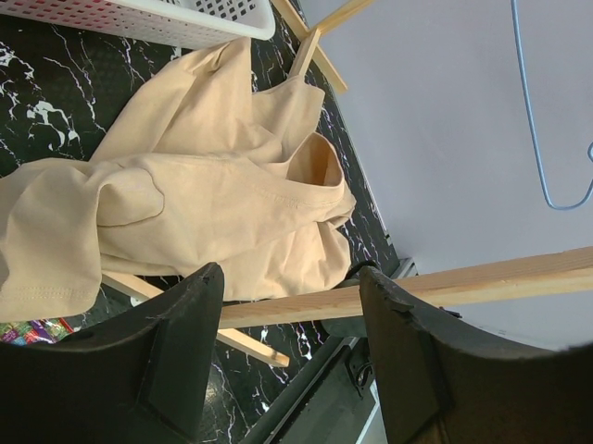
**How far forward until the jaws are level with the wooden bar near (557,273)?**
0.6 in.

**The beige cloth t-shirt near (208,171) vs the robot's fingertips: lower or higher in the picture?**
Higher.

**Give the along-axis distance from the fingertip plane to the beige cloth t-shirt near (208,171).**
7.5 in.

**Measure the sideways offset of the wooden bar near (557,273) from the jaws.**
5.1 in right.

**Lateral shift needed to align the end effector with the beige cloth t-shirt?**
3.4 in left.

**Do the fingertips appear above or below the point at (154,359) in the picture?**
Above.

